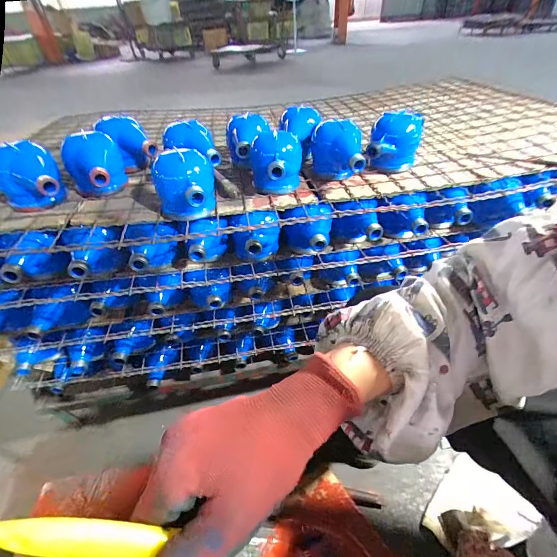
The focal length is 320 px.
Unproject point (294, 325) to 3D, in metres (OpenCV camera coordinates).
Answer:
(0.034, 0.101, 0.681)

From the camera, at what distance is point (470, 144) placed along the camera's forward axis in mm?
621

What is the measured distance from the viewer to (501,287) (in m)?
0.241

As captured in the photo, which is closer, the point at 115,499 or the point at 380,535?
the point at 115,499

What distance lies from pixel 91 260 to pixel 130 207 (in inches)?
3.91

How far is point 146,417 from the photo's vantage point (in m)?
0.715

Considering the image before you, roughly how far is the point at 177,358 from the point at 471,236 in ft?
2.000

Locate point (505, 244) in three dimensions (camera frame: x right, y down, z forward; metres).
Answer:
(0.175, -0.026, 0.243)

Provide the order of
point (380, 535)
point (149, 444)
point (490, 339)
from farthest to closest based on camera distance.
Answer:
point (149, 444)
point (380, 535)
point (490, 339)

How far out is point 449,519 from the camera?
1.732 feet

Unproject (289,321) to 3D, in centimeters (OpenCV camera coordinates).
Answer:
(2.4, 9.3, 68.3)

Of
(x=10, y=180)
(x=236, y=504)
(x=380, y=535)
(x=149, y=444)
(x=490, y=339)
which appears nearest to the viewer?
(x=236, y=504)

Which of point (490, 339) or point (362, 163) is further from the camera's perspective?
point (362, 163)

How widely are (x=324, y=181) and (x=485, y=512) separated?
0.619m

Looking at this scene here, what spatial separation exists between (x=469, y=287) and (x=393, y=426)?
0.126m

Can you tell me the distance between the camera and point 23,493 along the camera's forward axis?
0.632 metres

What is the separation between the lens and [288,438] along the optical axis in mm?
181

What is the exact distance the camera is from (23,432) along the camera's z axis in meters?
0.715

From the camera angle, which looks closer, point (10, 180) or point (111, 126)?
point (10, 180)

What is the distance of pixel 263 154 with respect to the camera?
0.491 meters

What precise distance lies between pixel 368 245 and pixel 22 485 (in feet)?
2.749

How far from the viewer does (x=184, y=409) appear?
0.733 metres

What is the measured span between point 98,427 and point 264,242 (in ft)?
1.878
